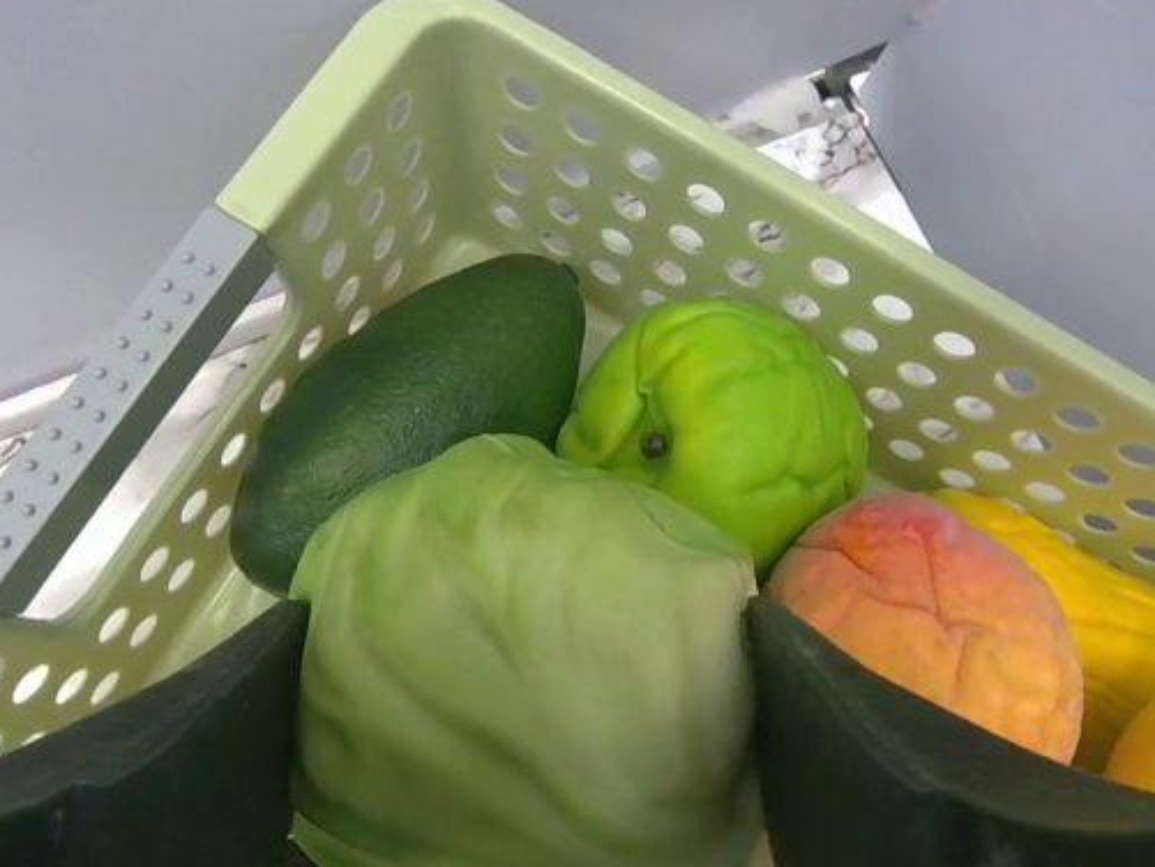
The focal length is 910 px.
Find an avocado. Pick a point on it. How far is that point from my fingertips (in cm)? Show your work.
Where the fingertips would meet: at (533, 623), depth ≈ 14.9 cm
Avocado: at (476, 353), depth ≈ 19.6 cm
Forward = object depth - fingertip depth = 19.6 - 14.9 = 4.7 cm
Right of the fingertips ≈ -1.4 cm
Down from the fingertips ≈ -5.2 cm
Total distance = √(forward² + right² + down²) = √(4.7² + (-1.4)² + (-5.2)²) = 7.1 cm
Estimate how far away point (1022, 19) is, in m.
0.241
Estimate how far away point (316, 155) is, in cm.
16.5
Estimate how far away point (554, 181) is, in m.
0.205
